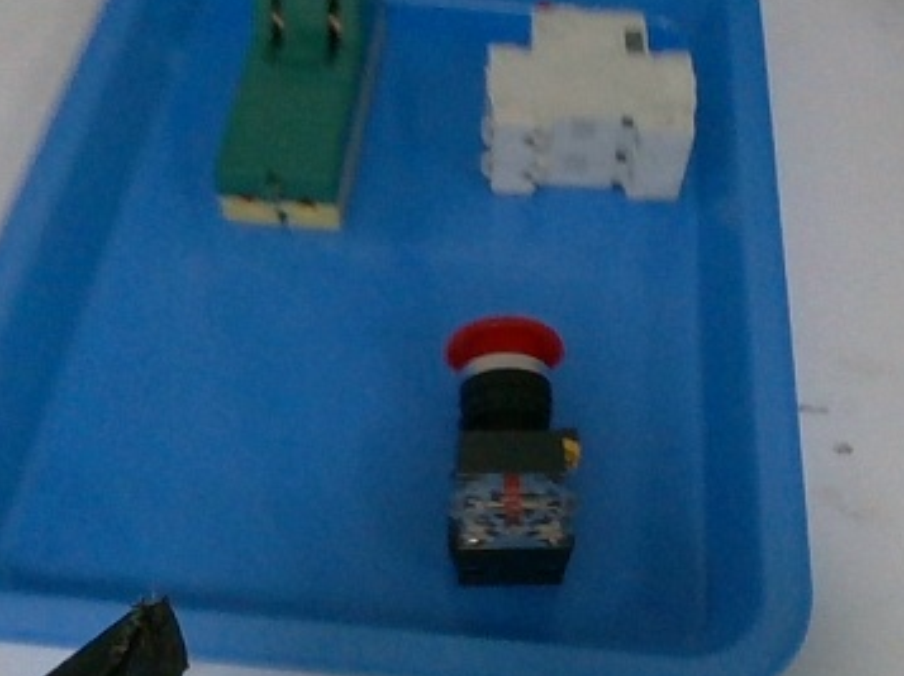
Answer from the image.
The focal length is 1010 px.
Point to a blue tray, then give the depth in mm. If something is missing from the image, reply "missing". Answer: 155,413, 341 millimetres
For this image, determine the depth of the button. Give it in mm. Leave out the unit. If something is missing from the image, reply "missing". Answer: 298
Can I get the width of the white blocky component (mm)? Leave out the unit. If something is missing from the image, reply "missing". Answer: 77
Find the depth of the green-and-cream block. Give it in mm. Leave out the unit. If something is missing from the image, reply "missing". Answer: 388
